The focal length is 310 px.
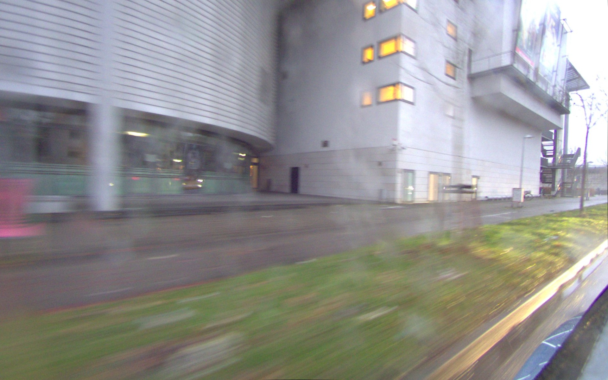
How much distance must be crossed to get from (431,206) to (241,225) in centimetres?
1251

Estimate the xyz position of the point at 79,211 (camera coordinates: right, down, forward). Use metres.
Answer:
(-6.36, 0.71, 9.07)

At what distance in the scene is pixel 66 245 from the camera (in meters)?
5.75

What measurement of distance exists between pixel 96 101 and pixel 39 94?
2.32 meters

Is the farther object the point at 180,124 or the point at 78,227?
the point at 180,124

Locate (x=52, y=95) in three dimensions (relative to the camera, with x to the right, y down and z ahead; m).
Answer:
(-8.10, -2.85, 10.27)

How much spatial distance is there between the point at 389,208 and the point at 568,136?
52909mm

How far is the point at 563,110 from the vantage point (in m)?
37.1

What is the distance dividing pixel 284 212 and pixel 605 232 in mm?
9999

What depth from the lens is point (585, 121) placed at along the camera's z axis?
13.7m

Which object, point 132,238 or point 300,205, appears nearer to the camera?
point 132,238

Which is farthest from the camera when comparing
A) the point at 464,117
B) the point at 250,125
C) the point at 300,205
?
the point at 464,117

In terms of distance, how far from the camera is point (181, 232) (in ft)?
24.4

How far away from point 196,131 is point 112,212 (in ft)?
25.5

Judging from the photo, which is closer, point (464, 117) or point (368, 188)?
point (368, 188)

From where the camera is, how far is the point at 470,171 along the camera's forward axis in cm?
2637

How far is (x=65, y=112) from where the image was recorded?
1197 cm

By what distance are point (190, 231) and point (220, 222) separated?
4.97 feet

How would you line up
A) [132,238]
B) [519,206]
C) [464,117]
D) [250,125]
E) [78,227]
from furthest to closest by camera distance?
1. [464,117]
2. [519,206]
3. [250,125]
4. [78,227]
5. [132,238]

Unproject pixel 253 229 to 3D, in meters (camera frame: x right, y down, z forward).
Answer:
(-1.19, 1.07, 8.10)

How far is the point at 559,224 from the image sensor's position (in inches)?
388

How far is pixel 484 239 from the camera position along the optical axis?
6.85m

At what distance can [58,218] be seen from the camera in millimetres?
8371
